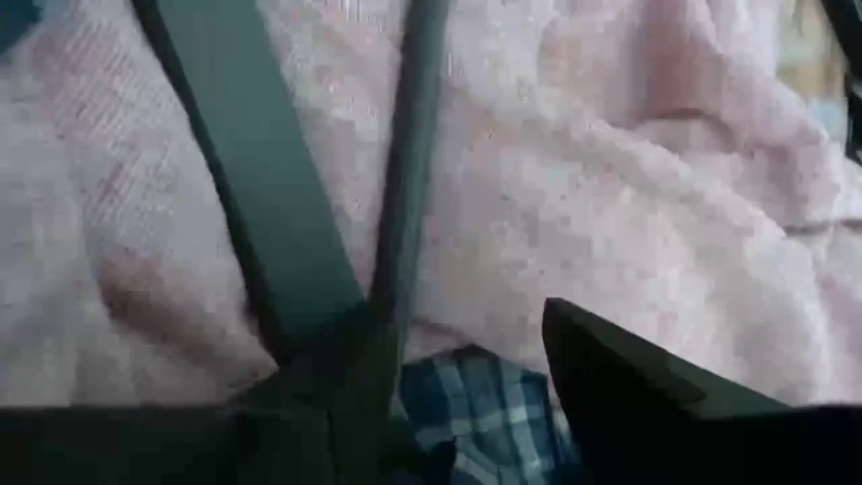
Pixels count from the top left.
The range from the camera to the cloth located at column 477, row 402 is 0.11m.
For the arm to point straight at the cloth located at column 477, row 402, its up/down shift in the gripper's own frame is 0.02m down.
